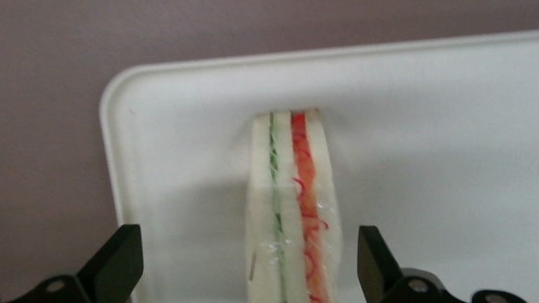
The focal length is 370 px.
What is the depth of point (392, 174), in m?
0.285
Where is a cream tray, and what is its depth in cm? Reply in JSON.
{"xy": [448, 128], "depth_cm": 28.3}
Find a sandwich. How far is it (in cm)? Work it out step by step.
Location: (293, 212)
Edges: (245, 222), (340, 222)
Span in pixels = 340 - 245 = 95 px
Physical span ≈ 6.0 cm
Depth = focal length * physical span / span in pixels = 370 * 6.0 / 95 = 23.4 cm
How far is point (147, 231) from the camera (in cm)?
27.6
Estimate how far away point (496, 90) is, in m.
0.282
